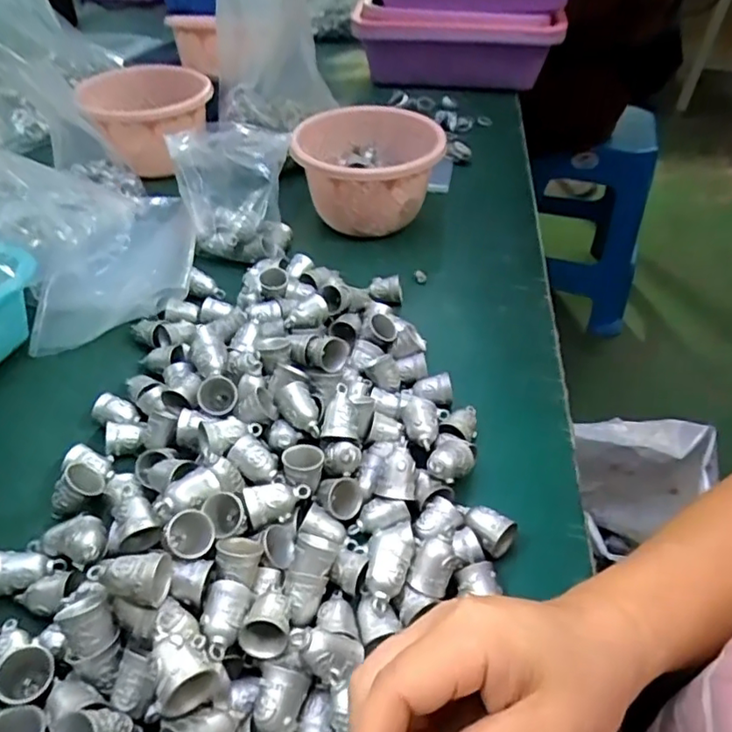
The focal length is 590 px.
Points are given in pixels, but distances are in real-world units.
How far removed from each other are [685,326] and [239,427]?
1404 mm

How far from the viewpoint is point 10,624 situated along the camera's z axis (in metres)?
0.320

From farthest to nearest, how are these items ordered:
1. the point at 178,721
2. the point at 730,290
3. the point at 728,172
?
the point at 728,172 → the point at 730,290 → the point at 178,721

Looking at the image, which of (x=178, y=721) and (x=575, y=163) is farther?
(x=575, y=163)

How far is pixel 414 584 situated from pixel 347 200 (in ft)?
1.260

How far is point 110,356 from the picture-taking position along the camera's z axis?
1.599 ft

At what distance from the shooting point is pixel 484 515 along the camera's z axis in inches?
14.16

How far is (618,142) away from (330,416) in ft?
3.264

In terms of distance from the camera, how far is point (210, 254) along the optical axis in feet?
1.931

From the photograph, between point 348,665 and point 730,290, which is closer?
point 348,665

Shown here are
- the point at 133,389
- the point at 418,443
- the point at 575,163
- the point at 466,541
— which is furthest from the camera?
the point at 575,163

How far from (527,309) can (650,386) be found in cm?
107.7

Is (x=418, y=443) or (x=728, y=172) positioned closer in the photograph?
(x=418, y=443)

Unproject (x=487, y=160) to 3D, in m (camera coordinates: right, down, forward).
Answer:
(0.149, -0.252, 0.729)

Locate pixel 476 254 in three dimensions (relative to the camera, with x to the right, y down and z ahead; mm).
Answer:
(108, -109, 581)

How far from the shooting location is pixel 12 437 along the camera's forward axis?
43.4cm

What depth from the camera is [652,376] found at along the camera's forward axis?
1.454 m

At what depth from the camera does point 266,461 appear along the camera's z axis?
36.9cm

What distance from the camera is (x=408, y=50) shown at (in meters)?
0.830

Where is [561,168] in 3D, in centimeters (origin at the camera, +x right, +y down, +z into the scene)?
(39.4, -39.8, 119.7)

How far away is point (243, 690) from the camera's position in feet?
0.952

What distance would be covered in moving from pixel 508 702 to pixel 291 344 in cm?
28.5

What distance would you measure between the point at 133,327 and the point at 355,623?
31.8 centimetres
